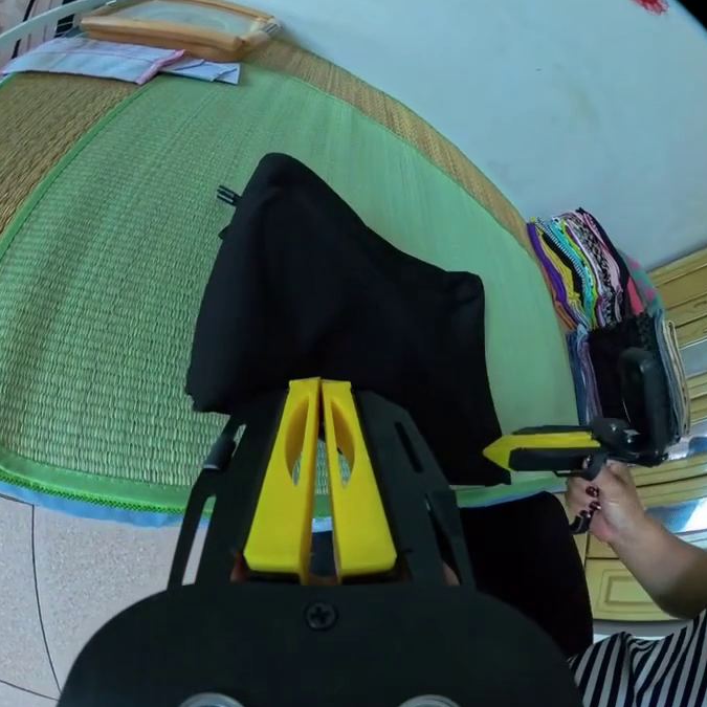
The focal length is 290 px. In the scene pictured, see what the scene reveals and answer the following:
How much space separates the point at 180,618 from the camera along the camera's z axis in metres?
0.035

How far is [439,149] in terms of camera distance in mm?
982

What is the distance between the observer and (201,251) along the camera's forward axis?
333 millimetres

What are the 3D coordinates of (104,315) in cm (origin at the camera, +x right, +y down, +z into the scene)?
(-25.7, -4.9, 23.9)

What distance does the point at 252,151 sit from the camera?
44.6 centimetres

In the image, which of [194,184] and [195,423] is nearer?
[195,423]

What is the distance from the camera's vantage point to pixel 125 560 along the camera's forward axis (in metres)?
0.595

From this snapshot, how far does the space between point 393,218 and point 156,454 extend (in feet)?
1.974

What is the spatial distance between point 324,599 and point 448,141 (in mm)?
1512

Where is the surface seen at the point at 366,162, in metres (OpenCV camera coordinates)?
(0.039, -0.453, 0.631)

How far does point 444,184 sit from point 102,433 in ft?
3.449

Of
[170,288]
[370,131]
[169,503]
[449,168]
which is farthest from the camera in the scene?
[449,168]

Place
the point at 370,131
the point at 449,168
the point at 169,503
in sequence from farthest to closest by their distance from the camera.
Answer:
1. the point at 449,168
2. the point at 370,131
3. the point at 169,503

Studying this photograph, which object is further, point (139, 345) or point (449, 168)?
point (449, 168)

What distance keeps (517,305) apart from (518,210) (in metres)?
0.918

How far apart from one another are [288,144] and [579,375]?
1395mm

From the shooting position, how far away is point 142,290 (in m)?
0.274

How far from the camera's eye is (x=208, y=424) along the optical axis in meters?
0.270

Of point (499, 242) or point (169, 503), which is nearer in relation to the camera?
point (169, 503)

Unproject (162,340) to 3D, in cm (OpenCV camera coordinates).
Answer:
(-20.0, -1.9, 27.1)

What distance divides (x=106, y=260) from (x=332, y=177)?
43.8 centimetres

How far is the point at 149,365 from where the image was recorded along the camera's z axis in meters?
0.254

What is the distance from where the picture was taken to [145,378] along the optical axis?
247mm
